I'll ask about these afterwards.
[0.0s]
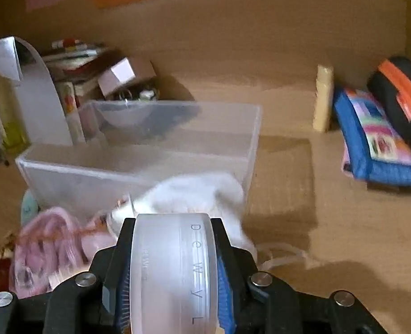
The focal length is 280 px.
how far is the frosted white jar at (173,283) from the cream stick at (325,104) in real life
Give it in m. 0.37 m
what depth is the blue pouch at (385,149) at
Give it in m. 0.26 m
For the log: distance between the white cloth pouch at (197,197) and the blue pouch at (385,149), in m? 0.22 m
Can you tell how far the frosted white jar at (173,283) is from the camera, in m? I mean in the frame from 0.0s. 0.08 m
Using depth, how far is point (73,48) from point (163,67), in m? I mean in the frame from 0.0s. 0.17 m
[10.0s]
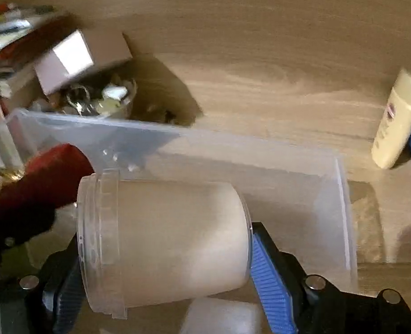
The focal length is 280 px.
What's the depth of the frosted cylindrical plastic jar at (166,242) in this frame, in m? 0.10 m
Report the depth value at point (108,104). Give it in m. 0.23 m
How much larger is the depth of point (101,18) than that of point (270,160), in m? 0.08 m
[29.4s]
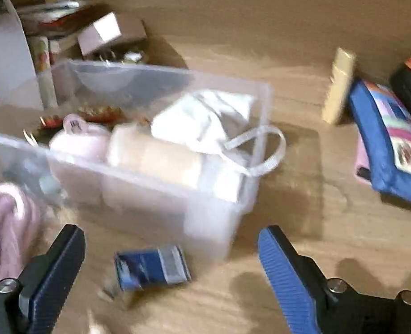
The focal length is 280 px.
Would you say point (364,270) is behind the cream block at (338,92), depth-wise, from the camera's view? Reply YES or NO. NO
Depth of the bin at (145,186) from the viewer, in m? 0.16 m
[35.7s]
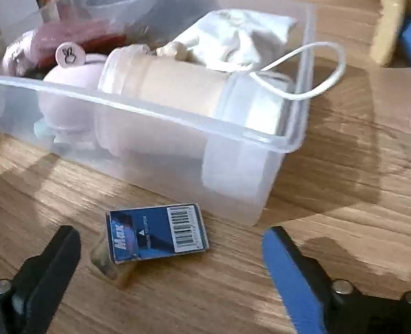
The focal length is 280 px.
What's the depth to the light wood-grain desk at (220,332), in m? 0.12 m
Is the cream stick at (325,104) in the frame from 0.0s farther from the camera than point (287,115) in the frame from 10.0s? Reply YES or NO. YES
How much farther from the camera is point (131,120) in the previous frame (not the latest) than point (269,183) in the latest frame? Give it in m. 0.20 m
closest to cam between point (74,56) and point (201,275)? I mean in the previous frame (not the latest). Point (201,275)
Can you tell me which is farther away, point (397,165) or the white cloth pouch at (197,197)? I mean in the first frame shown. Point (397,165)
